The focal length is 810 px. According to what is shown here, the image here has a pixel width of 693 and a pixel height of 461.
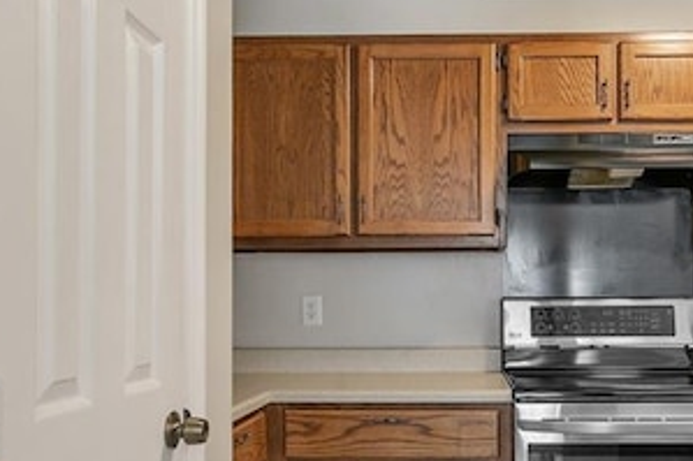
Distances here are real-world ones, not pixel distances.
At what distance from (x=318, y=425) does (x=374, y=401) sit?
19cm

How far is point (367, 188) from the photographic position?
2915 mm

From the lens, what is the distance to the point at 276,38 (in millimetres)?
3019

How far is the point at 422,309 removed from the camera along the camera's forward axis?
315 centimetres

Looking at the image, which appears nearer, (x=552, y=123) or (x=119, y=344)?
(x=119, y=344)

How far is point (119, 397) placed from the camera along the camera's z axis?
1191 millimetres

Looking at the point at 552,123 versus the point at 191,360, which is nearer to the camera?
the point at 191,360

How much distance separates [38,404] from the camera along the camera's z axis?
0.96m

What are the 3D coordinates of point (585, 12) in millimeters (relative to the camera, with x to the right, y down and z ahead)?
(900, -808, 3081)

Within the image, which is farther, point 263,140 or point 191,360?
point 263,140

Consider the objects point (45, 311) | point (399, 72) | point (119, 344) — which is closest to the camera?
point (45, 311)

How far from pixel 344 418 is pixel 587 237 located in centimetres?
126

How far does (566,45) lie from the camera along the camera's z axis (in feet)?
9.48

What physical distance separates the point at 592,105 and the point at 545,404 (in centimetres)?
110

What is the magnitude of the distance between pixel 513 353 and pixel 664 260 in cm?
70

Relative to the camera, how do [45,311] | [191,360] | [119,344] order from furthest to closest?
[191,360] > [119,344] > [45,311]

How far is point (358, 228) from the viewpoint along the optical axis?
115 inches

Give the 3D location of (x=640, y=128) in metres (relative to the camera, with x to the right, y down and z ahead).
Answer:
(1.04, -0.36, 2.83)

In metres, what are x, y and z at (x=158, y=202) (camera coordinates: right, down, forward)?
(-0.30, -0.04, 1.37)

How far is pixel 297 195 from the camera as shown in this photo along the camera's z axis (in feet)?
9.66

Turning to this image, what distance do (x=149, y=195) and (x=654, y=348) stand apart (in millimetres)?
2278

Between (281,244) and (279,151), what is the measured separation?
329 mm

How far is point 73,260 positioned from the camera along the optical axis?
42.3 inches
